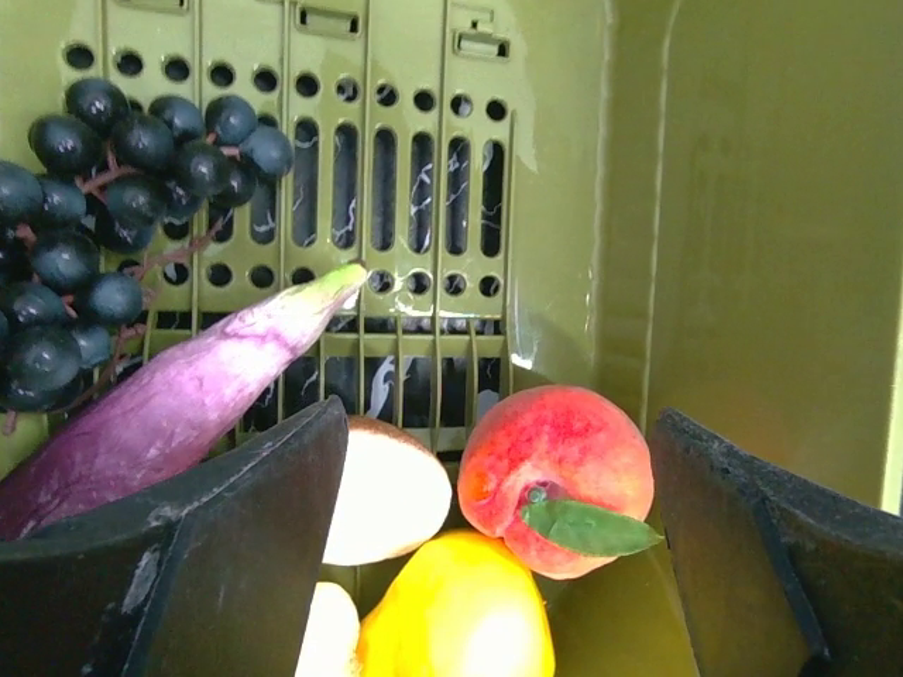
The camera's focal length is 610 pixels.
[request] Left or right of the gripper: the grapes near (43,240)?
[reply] left
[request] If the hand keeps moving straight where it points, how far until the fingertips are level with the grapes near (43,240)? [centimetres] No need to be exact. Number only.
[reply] 6
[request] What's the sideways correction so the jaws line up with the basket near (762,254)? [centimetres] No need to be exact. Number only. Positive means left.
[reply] -8
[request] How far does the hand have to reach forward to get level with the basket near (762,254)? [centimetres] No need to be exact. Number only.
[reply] 6
